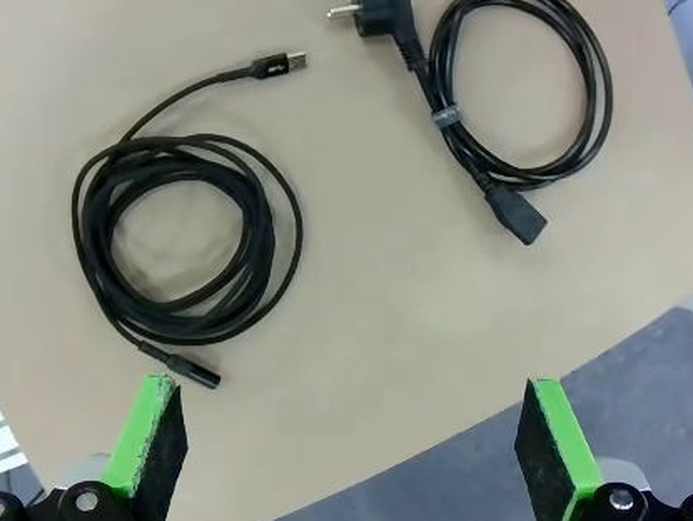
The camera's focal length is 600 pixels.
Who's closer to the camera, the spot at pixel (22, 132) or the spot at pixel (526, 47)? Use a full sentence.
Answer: Looking at the spot at pixel (22, 132) and the spot at pixel (526, 47), what sits nearer the lens is the spot at pixel (22, 132).
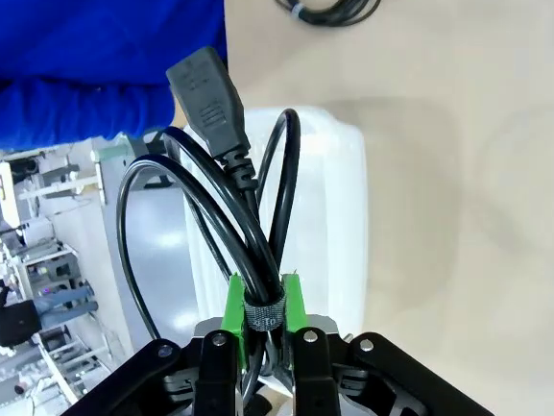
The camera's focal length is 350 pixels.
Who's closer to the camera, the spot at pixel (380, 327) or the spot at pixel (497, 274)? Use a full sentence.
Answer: Looking at the spot at pixel (380, 327) and the spot at pixel (497, 274), what sits nearer the lens is the spot at pixel (497, 274).
